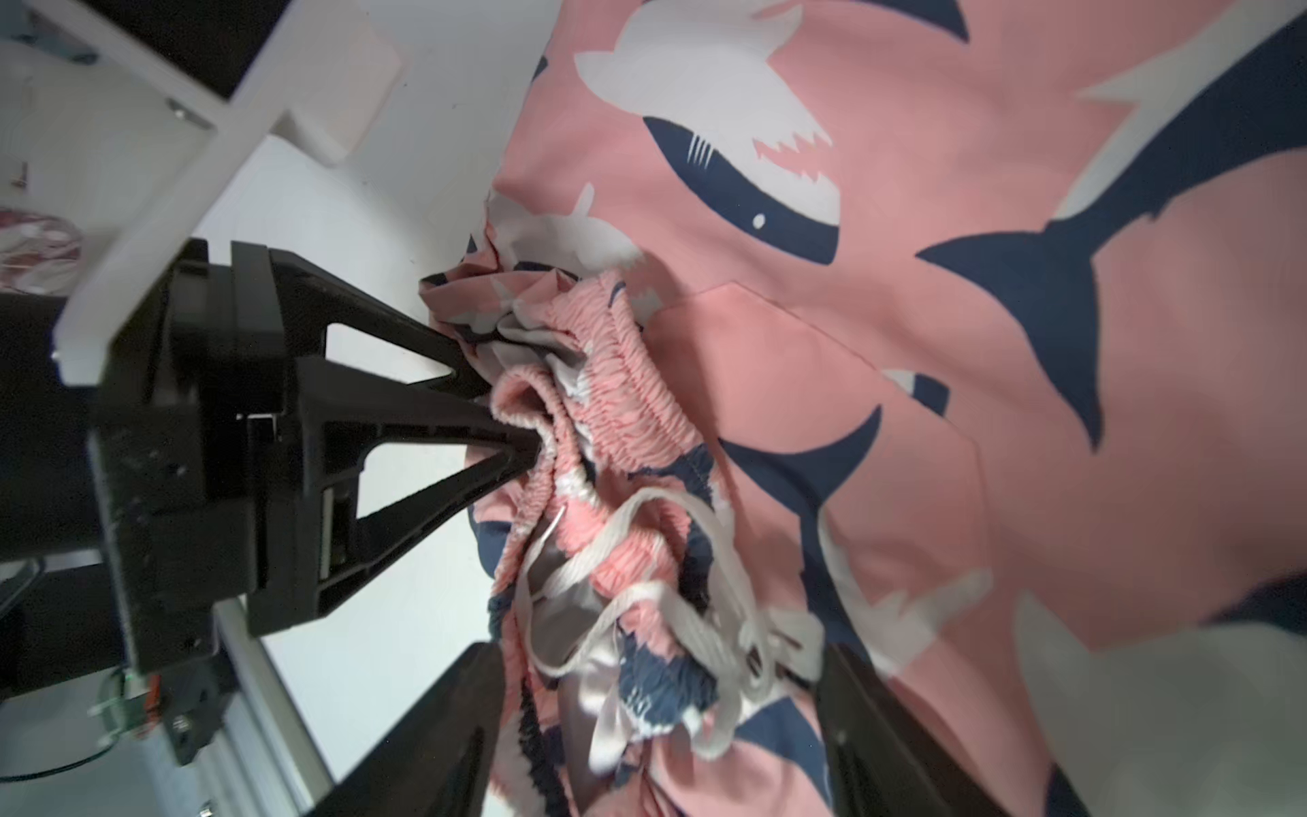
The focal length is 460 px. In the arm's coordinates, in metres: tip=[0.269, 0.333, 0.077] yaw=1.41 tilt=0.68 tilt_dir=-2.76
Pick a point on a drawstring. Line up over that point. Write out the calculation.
Drawstring: at (742, 639)
Where the gripper would land: (715, 602)
Offset right in the picture ≈ 0.008 m
Offset up in the picture ≈ -0.009 m
Picture right, in the arm's axes = (cos(yaw), sin(yaw)) = (cos(1.41), sin(1.41)) = (0.160, 0.987)
Picture up, in the arm's axes = (-sin(yaw), cos(yaw)) = (-0.987, 0.160)
Move = offset right × picture right + offset up × picture up = 0.008 × (0.160, 0.987) + (-0.009) × (-0.987, 0.160) = (0.010, 0.006) m
New position = tip + move = (0.269, 0.333) + (0.010, 0.006) = (0.279, 0.339) m
Length of the move = √(0.010² + 0.006²) = 0.012 m
Lined up already (within 0.02 m)? 0.012 < 0.02, so yes
